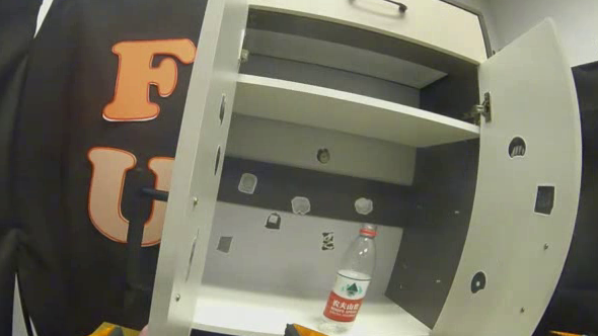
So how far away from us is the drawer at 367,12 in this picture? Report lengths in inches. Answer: About 21.8 inches
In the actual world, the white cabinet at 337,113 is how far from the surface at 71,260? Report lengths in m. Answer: About 0.911 metres
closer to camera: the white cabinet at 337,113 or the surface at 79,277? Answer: The white cabinet at 337,113
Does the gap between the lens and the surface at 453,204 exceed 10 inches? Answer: Yes
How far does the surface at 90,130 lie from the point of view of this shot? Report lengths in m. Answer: About 0.831 metres
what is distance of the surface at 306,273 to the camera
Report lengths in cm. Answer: About 75.7 centimetres
